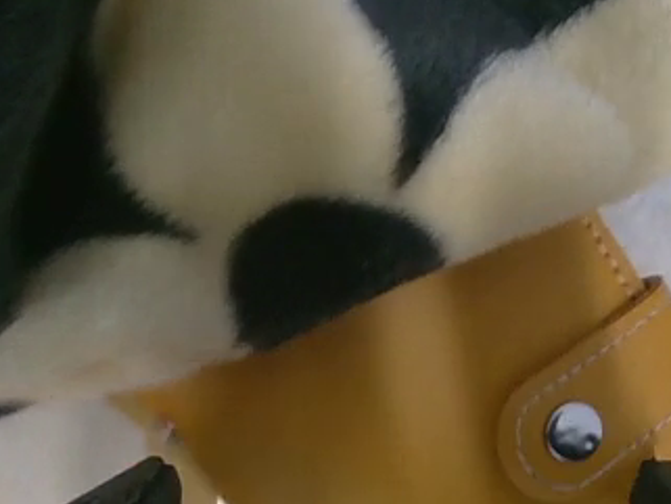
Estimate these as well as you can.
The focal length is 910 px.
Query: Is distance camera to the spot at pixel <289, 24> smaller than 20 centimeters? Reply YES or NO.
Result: YES
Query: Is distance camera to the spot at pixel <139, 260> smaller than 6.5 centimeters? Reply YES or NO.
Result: NO
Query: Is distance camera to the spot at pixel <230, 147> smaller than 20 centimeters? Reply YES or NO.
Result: YES
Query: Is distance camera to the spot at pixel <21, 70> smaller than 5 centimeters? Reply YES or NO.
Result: NO
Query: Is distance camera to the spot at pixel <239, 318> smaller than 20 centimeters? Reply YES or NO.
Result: YES
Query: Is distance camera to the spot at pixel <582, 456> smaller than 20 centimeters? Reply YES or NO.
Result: YES
